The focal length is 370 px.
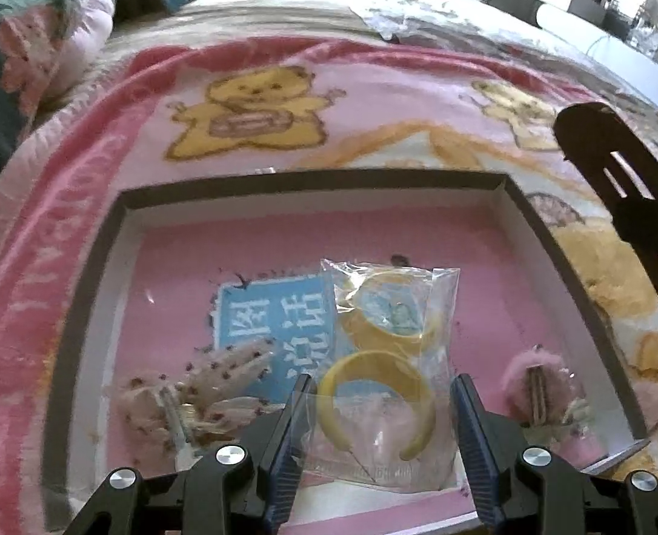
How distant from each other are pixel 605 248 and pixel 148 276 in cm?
38.0

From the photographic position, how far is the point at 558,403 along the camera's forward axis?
15.8cm

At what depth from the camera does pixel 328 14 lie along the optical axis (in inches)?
29.64

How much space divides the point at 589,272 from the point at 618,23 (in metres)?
2.241

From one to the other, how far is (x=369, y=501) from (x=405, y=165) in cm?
27.5

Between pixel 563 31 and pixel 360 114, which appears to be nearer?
pixel 360 114

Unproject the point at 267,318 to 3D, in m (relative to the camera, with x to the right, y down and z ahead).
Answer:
(-0.036, 0.029, 0.214)

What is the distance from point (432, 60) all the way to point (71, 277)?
548 mm

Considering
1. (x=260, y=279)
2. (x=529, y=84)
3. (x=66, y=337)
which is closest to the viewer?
(x=66, y=337)

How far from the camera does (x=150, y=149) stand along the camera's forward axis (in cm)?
33.2

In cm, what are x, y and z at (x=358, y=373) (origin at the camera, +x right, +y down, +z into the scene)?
(0.8, 3.0, 10.3)

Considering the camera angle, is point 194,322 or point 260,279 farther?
point 260,279

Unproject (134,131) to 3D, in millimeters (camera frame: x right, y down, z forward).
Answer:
(-220, -152, 357)

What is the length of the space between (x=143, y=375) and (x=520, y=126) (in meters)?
0.480

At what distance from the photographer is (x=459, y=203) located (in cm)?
27.7

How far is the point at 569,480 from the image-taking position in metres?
0.057

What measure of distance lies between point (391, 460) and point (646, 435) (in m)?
0.153

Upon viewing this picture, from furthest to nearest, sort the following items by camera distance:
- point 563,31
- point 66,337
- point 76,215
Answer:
point 563,31, point 76,215, point 66,337

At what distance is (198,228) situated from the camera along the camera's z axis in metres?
0.261

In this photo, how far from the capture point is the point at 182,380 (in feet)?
0.530

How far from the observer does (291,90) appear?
418 millimetres

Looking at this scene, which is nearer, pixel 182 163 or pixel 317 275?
pixel 317 275

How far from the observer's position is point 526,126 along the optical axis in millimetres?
414
